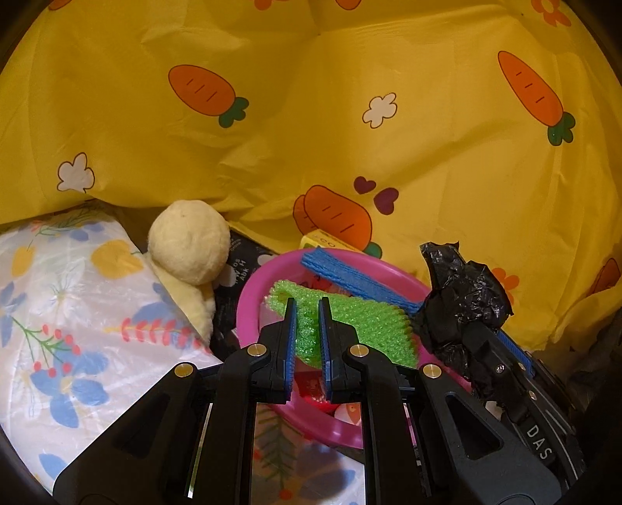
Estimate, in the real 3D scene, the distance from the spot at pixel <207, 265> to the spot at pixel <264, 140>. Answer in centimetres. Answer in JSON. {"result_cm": 28}
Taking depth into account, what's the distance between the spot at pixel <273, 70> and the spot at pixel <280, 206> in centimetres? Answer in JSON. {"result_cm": 28}
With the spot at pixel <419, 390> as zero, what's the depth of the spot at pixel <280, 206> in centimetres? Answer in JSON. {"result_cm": 42}
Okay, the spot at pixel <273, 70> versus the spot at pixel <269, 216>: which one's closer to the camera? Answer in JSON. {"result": "spot at pixel <273, 70>"}
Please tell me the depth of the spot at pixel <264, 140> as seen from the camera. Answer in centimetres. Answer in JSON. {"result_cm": 44}
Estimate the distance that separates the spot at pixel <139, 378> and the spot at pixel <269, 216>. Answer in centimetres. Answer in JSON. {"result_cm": 40}
